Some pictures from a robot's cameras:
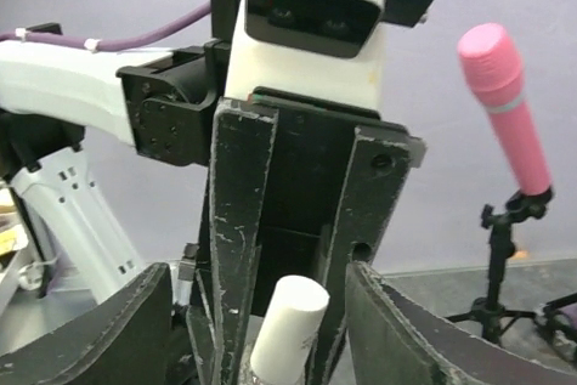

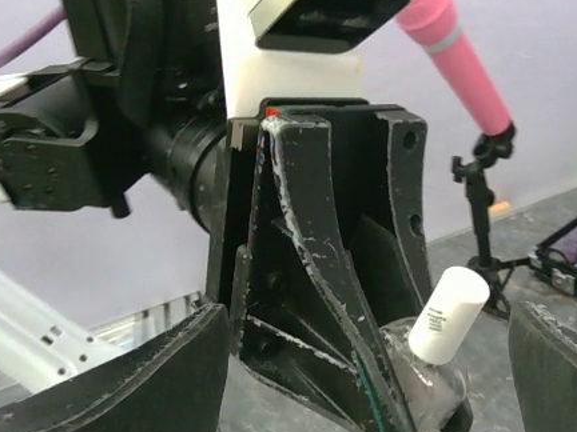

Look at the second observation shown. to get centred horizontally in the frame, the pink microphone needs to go left.
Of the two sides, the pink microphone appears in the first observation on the right.
